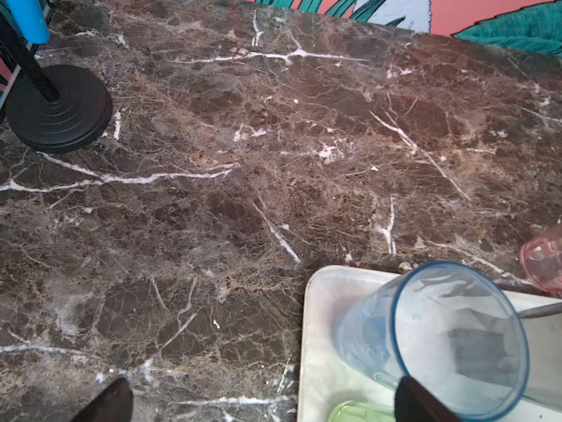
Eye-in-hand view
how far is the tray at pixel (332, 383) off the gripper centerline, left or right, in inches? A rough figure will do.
3 in to the right.
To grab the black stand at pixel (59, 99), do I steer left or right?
Left.
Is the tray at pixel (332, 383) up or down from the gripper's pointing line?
Down.
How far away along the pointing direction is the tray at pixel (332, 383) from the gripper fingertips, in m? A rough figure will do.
0.12 m.
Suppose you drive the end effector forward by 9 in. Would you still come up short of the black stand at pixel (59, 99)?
Yes.
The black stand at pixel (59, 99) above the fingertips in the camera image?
Yes.
